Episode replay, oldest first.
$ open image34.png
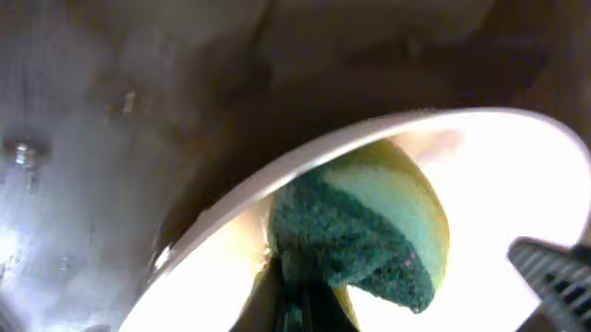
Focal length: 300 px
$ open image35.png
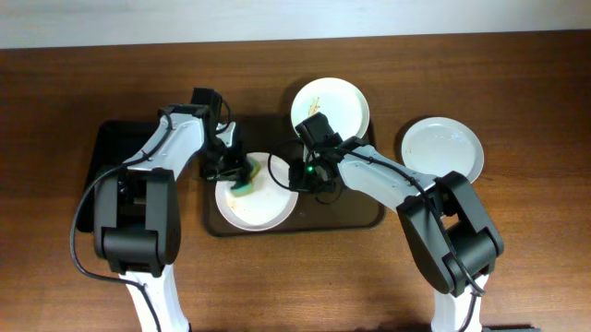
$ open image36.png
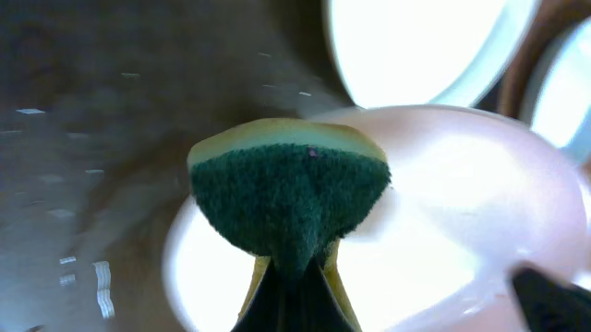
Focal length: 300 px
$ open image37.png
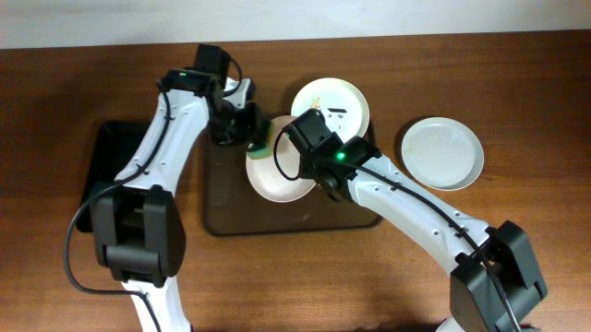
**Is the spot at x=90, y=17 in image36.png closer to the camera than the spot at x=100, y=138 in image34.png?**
No

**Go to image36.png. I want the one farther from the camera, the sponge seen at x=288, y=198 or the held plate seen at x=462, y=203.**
The held plate

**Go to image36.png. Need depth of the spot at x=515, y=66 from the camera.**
Approximately 11.8 in

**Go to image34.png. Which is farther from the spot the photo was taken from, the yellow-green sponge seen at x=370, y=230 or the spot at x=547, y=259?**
The spot at x=547, y=259

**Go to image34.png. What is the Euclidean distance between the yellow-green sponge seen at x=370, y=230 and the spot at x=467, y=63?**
Approximately 2.3 in

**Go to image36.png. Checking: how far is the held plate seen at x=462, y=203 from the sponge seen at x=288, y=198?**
Approximately 3.7 in

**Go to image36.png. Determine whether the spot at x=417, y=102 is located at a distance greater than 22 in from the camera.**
No

